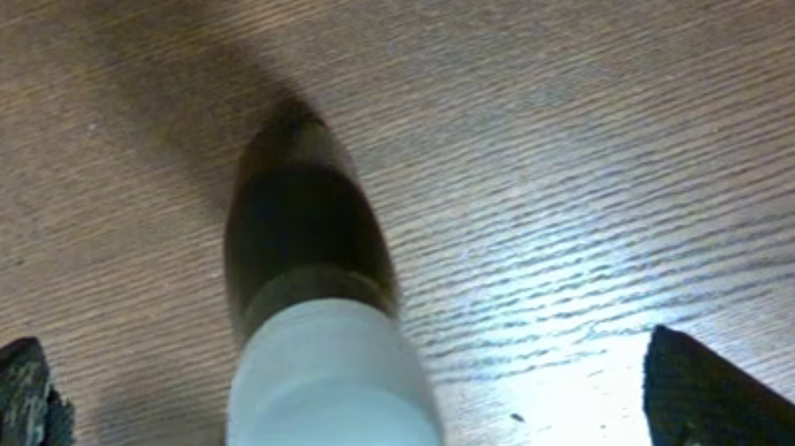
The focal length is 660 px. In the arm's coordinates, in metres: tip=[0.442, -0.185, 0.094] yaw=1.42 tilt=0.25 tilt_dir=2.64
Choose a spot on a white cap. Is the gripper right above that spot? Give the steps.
White cap: pixel (335, 420)
Going straight down, the gripper lands at: (321, 377)
Offset right in the picture ≈ 0.001 m
Offset up in the picture ≈ 0.001 m
Picture right, in the arm's axes = (cos(yaw), sin(yaw)) = (cos(1.42), sin(1.42)) = (0.150, 0.989)
Picture up, in the arm's axes = (-sin(yaw), cos(yaw)) = (-0.989, 0.150)
Move = offset right × picture right + offset up × picture up = 0.001 × (0.150, 0.989) + 0.001 × (-0.989, 0.150) = (-0.001, 0.001) m
Goal = tip + move = (0.442, -0.185) + (-0.001, 0.001) = (0.441, -0.184) m
Length of the move = √((-0.001)² + 0.001²) = 0.001 m
Lined up (within 0.02 m)? 0.001 < 0.02, so yes
